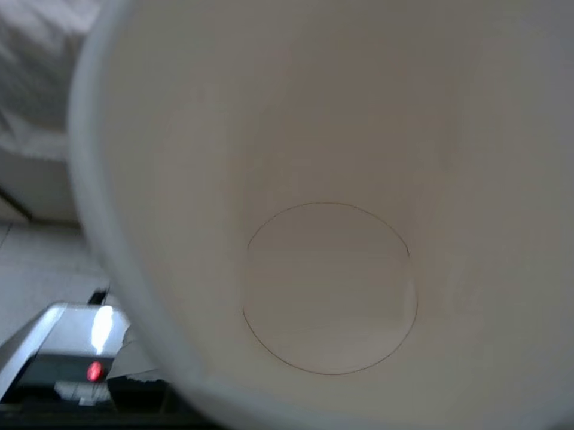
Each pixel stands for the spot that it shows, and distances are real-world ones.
* **Euclidean distance the point at [4, 104] to the point at [52, 280]:** 0.511 metres
* **range the point at [88, 293] to the point at [20, 213]:** 0.274 metres
* **the point at [4, 104] or the point at [20, 213] in front:** The point at [4, 104]
* **the point at [78, 246] camera distance:** 1.081 metres
* **distance between the point at [78, 246] and the point at [8, 219]:** 0.196 metres
